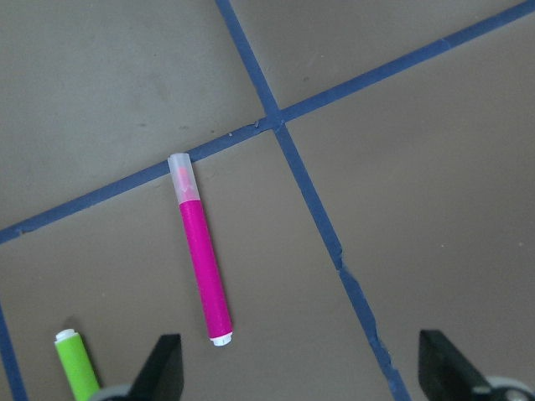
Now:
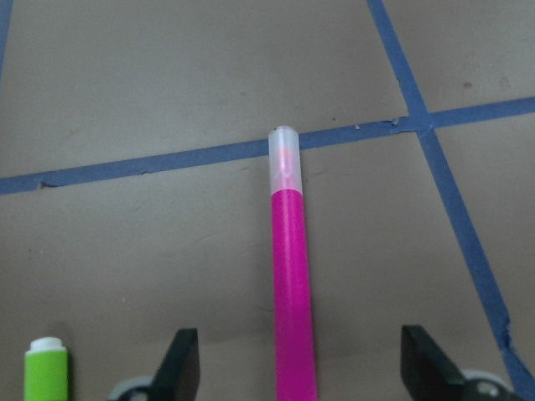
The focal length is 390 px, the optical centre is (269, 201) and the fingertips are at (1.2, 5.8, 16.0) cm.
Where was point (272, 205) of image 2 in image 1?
[181, 213]
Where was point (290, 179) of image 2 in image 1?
[188, 192]
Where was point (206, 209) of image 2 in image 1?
[139, 223]
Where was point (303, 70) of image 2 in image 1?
[182, 92]
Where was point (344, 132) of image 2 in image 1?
[221, 141]
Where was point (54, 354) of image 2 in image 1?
[73, 340]
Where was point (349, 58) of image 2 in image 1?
[214, 73]
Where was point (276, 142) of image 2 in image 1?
[173, 165]
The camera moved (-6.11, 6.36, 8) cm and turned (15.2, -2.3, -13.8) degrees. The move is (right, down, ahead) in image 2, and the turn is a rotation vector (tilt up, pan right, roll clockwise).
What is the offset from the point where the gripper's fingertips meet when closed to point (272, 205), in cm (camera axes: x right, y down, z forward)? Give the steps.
In image 1: (181, 213)
Lens distortion: small
With the camera's turn undone = (181, 213) rotated by (-15.2, 2.3, 13.8) degrees = (181, 298)
Parallax in y = 298 - 205 = 93 px
Pixels from centre = 298 - 201 = 97 px
Depth = (focal length * move down - pixels from centre * move ahead) / parallax = (390 * 6.36 - 97 * 8) / 93 = (2480.4 - 776) / 93 = 1704.4 / 93 = 18.3 cm
Right of the camera = (x - centre x) * depth / focal length = (272 - 269) * 18.3 / 390 = 0.1 cm
Down from the camera = (y - centre y) * depth / focal length = (205 - 201) * 18.3 / 390 = 0.2 cm
Offset = (right, down, depth) - fingertips = (0.1, 0.2, 18.3) - (1.2, 5.8, 16.0) = (-1.1, -5.6, 2.3) cm
Between the fingers? no
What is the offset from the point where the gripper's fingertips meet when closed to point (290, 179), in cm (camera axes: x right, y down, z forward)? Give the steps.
In image 1: (188, 192)
Lens distortion: small
With the camera's turn undone = (188, 192) rotated by (-15.2, 2.3, 13.8) degrees = (194, 278)
Parallax in y = 278 - 179 = 99 px
Pixels from centre = 278 - 201 = 77 px
Depth = (focal length * move down - pixels from centre * move ahead) / parallax = (390 * 6.36 - 77 * 8) / 99 = (2480.4 - 616) / 99 = 1864.4 / 99 = 18.8 cm
Right of the camera = (x - centre x) * depth / focal length = (290 - 269) * 18.8 / 390 = 1.0 cm
Down from the camera = (y - centre y) * depth / focal length = (179 - 201) * 18.8 / 390 = -1.1 cm
Offset = (right, down, depth) - fingertips = (1.0, -1.1, 18.8) - (1.2, 5.8, 16.0) = (-0.2, -6.9, 2.8) cm
Between the fingers? no
